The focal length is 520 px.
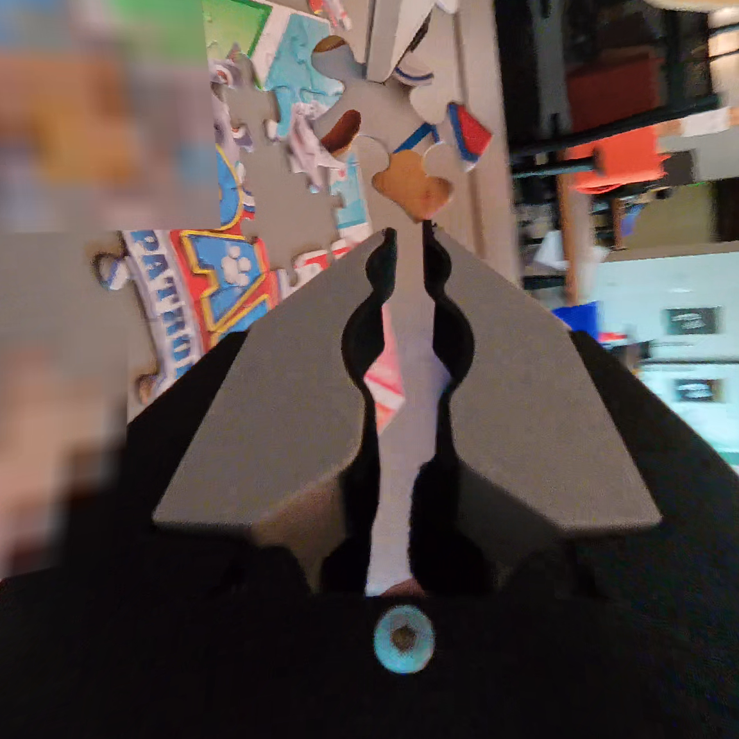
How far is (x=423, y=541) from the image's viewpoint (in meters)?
0.347

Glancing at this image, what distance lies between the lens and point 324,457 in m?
0.075

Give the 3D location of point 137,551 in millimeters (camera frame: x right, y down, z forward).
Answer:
(-26, 20, 67)

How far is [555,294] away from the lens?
9.663 ft

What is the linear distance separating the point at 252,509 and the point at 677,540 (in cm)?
5.2

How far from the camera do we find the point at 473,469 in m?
0.072

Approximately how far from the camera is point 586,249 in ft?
6.260

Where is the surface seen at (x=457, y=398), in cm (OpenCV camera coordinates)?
(1.5, 0.4, 8.2)

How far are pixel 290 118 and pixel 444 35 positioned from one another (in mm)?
281

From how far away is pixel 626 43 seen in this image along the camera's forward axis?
114.2 cm

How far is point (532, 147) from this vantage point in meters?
1.331

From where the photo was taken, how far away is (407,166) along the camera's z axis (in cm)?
14.3

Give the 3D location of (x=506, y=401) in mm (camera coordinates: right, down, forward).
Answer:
(22, 4, 81)

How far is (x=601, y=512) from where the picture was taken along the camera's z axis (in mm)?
67
